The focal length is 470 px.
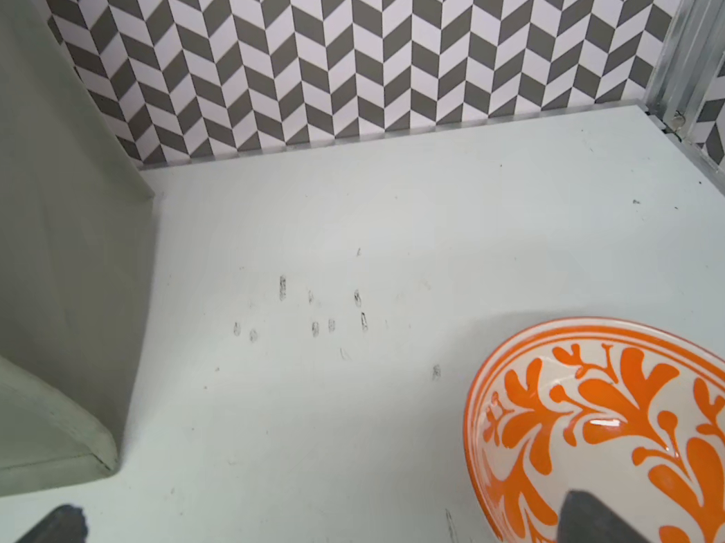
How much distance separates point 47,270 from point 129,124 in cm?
27.3

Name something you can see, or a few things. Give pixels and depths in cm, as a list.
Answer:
- orange-patterned bowl (672,447): 23.2 cm

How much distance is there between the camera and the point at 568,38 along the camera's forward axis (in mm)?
455

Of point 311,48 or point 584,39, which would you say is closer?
point 311,48

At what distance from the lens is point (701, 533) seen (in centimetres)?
21.2

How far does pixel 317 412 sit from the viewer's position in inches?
10.42

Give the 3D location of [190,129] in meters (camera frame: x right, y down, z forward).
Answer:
(-0.176, -0.135, 0.448)

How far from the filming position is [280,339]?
0.983ft

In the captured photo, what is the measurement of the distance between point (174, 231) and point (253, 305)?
113 millimetres

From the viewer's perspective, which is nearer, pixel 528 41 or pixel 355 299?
pixel 355 299

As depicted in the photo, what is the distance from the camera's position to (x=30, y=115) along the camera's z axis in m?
0.222

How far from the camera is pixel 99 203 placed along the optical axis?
28.1 cm

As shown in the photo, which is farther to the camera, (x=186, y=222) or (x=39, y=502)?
(x=186, y=222)

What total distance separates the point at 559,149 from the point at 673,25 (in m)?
0.154

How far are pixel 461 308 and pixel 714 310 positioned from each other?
142 mm

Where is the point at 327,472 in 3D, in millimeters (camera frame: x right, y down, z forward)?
(-20, 97, 243)

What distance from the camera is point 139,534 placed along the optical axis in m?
0.216

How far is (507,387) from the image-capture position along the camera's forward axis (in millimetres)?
228
